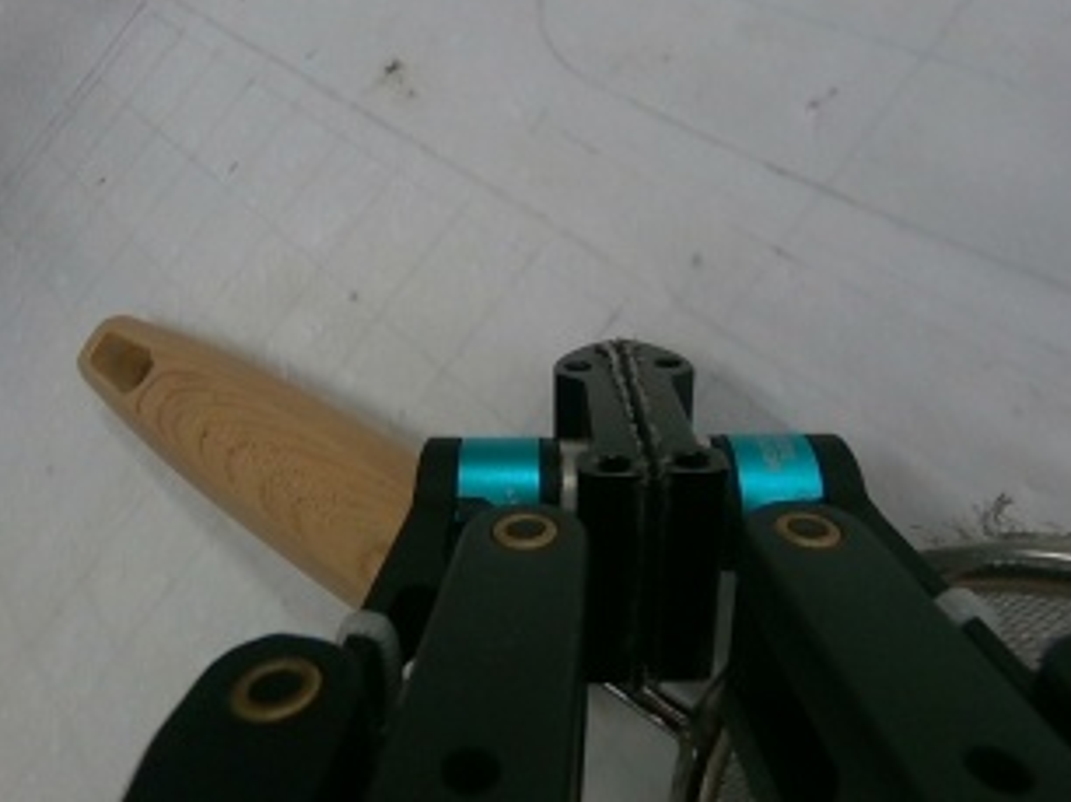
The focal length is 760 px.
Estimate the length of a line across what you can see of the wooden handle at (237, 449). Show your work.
Physical size ≈ 2.3 cm
Opposite edges: (207, 495), (283, 381)
Apparent size = √((283 − 207)² + (495 − 381)²) = 137 px
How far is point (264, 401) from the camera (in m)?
0.132
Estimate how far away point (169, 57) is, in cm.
19.9
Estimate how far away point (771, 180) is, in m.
0.115
